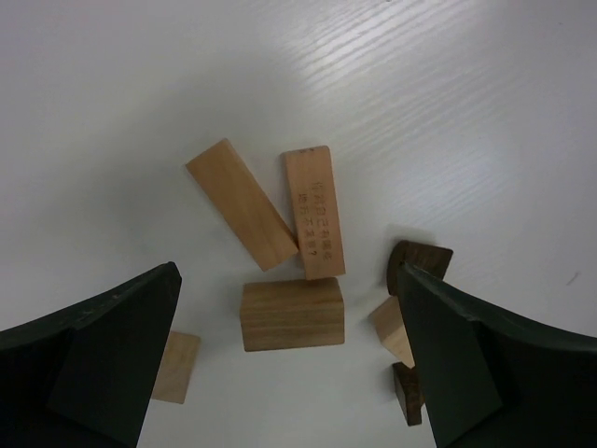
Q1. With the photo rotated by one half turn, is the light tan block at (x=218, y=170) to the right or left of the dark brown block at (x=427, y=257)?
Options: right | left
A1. right

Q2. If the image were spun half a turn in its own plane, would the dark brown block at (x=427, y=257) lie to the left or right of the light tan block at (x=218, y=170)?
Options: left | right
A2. left

